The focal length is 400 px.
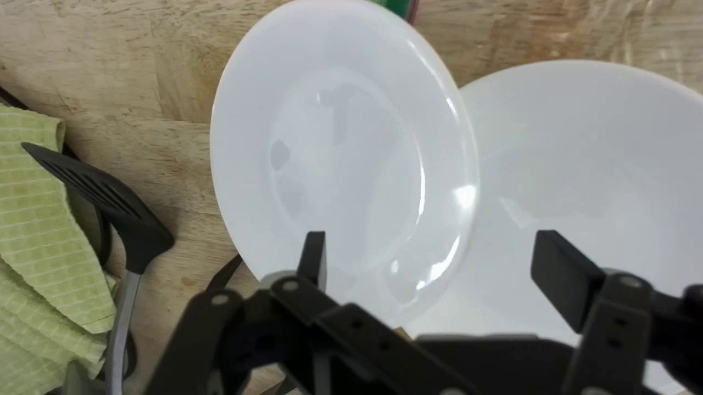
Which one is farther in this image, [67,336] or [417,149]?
[67,336]

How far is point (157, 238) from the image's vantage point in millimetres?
294

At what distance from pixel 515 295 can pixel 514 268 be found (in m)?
0.02

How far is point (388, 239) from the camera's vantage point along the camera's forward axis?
0.713ft

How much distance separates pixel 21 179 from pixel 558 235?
0.35 m

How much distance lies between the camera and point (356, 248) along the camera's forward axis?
23.0 cm

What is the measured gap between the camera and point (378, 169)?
8.30 inches

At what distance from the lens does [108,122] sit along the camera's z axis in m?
0.29

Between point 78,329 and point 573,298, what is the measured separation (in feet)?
1.20

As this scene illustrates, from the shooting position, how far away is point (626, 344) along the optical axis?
8.5 centimetres

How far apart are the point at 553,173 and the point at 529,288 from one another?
0.200 ft

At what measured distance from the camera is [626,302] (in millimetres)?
106

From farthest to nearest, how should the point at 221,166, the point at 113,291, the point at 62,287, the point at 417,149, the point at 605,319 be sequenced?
the point at 113,291, the point at 62,287, the point at 221,166, the point at 417,149, the point at 605,319

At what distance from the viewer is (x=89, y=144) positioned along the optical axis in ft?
1.00

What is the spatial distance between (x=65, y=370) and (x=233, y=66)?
0.36 metres

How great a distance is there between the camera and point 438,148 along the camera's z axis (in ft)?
0.57

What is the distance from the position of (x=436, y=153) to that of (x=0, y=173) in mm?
313

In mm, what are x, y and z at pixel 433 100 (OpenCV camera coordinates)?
(32, -41, 164)

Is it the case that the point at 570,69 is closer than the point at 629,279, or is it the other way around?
the point at 629,279

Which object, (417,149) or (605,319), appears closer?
(605,319)

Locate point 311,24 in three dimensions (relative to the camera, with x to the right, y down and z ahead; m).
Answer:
(-0.019, -0.079, 0.180)

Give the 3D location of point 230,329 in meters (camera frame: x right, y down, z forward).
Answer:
(-0.031, 0.033, 0.102)

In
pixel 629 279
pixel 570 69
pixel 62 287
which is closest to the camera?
pixel 629 279
